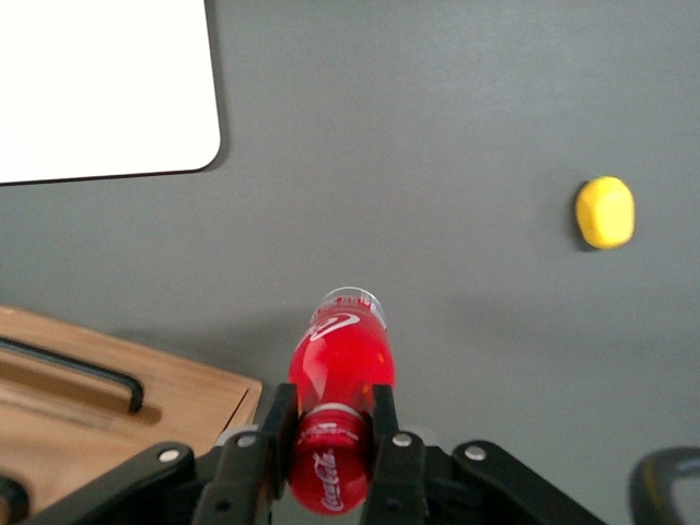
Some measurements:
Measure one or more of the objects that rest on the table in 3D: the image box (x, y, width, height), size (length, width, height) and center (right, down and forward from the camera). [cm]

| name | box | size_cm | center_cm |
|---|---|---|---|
| yellow block | [575, 176, 60, 73] | [7.7, 5.3, 4.2] | [28.2, -5.8, 47.0] |

